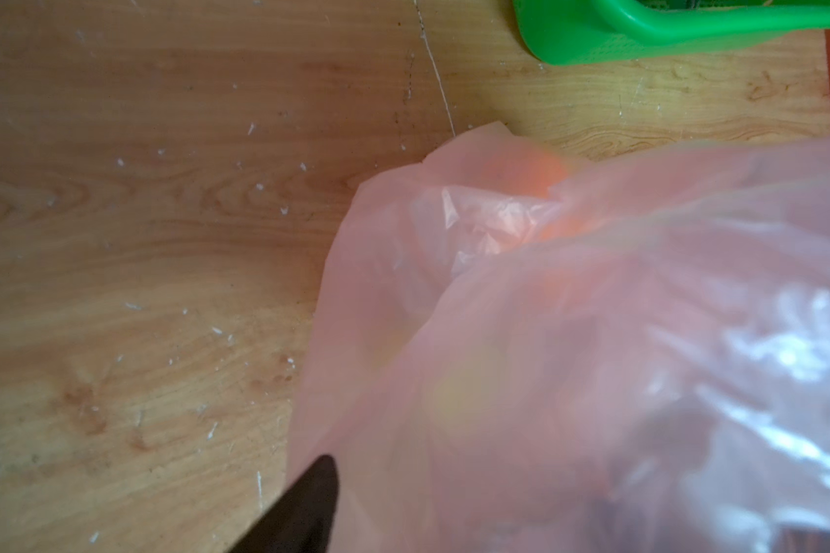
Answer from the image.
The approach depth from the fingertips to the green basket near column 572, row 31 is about 200 millimetres.
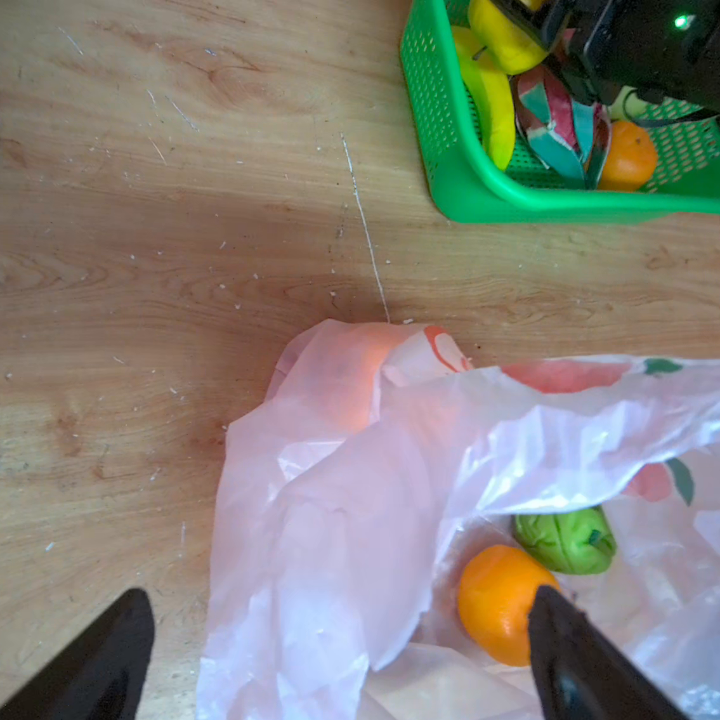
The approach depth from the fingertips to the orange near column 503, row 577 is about 124 millimetres.
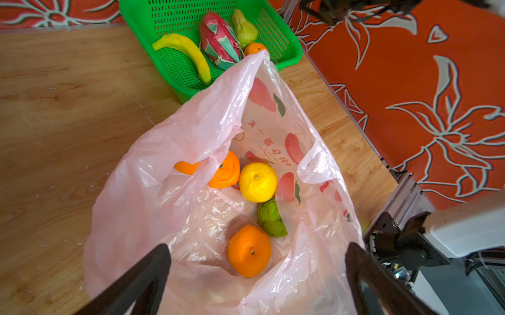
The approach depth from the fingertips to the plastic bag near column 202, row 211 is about 190 millimetres.
